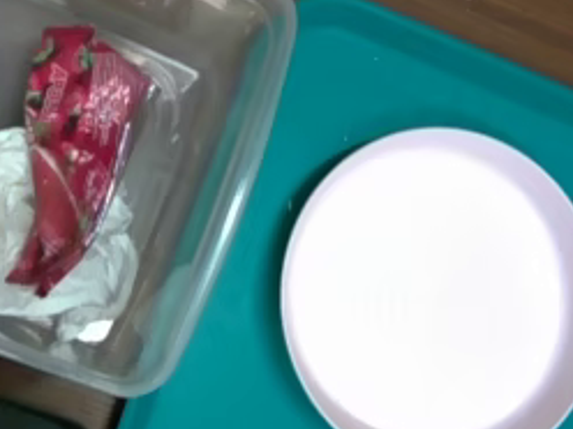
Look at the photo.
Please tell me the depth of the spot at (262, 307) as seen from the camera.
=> 41.2 centimeters.
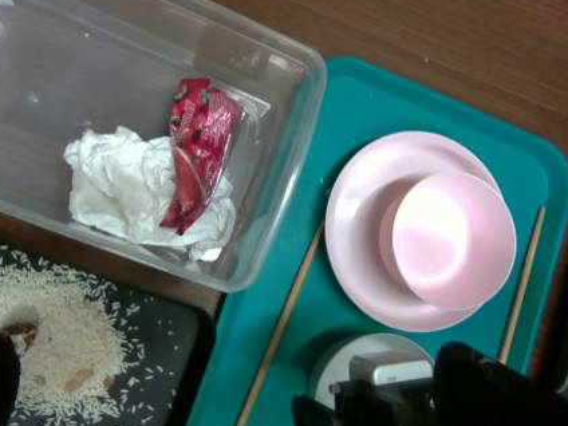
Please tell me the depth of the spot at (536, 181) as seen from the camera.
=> 48.5 centimeters.
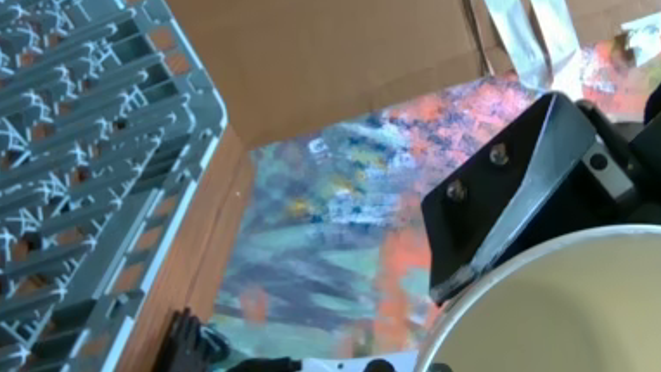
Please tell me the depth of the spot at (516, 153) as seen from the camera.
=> 16.6 centimeters.
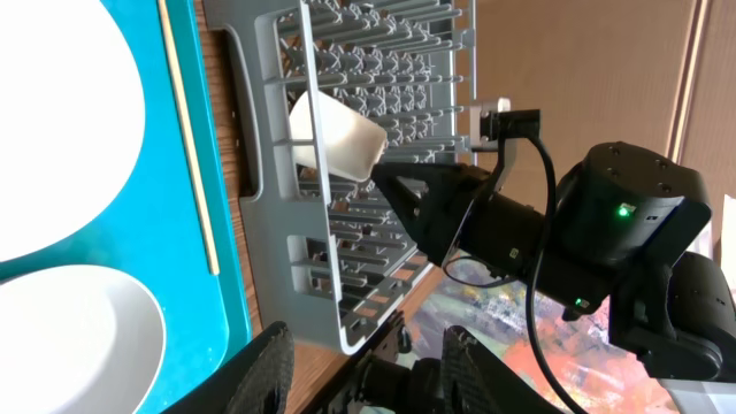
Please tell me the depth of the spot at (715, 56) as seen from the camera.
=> 67.5 centimeters.
